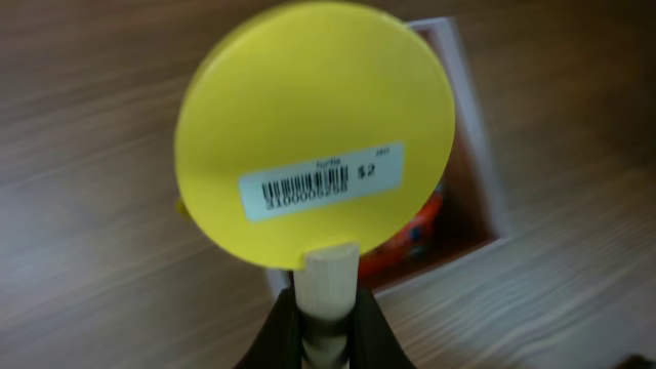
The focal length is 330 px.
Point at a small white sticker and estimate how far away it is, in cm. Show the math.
Location: (297, 188)
Edges: (242, 199), (401, 165)
Size in pixels = √((401 − 242)² + (199 − 165)²) = 163 px
True size ≈ 3.0 cm
Distance = focal length × true size / size in pixels = 330 × 3.0 / 163 = 6.1 cm
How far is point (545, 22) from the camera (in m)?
0.420
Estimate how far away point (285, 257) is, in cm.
6.8
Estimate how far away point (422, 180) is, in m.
0.067
